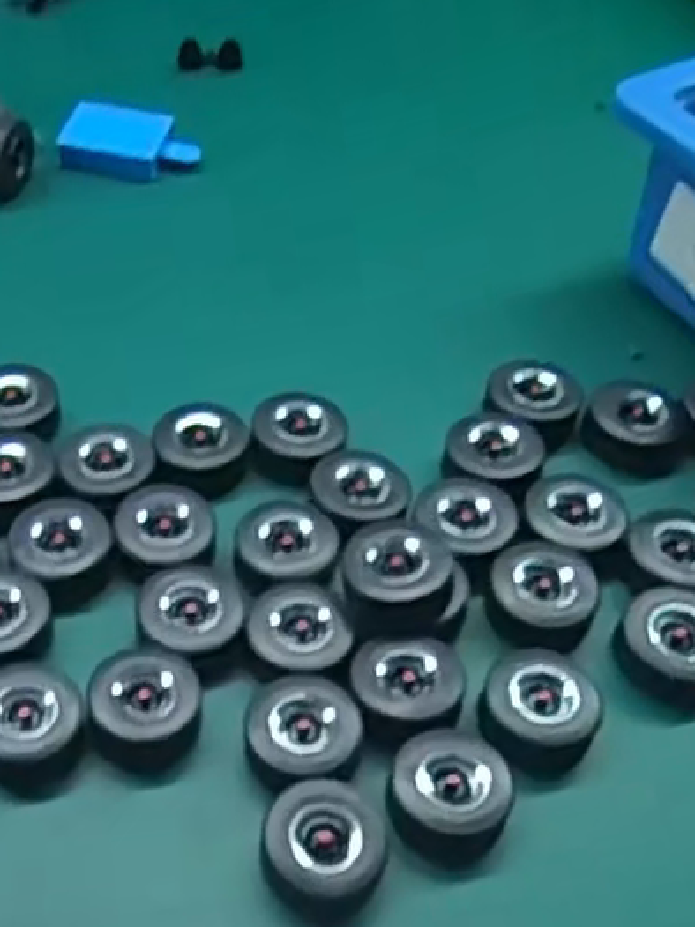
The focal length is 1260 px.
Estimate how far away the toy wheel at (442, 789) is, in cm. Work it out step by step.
Edges: (450, 729), (450, 865)
Real size ≈ 4.3 cm
Size in the image = 865 - 729 = 136 px
Depth = focal length × real size / size in the image = 1260 × 4.3 / 136 = 39.8 cm
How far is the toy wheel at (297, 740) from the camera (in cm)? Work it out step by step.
Edges: (244, 733), (363, 733)
Real size ≈ 3.9 cm
Size in the image = 363 - 244 = 119 px
Depth = focal length × real size / size in the image = 1260 × 3.9 / 119 = 41.3 cm
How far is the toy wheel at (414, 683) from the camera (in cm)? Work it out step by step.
Edges: (350, 686), (466, 686)
Real size ≈ 3.9 cm
Size in the image = 466 - 350 = 116 px
Depth = focal length × real size / size in the image = 1260 × 3.9 / 116 = 42.4 cm
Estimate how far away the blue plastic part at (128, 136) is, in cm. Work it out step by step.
Edges: (59, 131), (202, 158)
Real size ≈ 7.4 cm
Size in the image = √((202 - 59)² + (158 - 131)²) = 146 px
Depth = focal length × real size / size in the image = 1260 × 7.4 / 146 = 63.9 cm
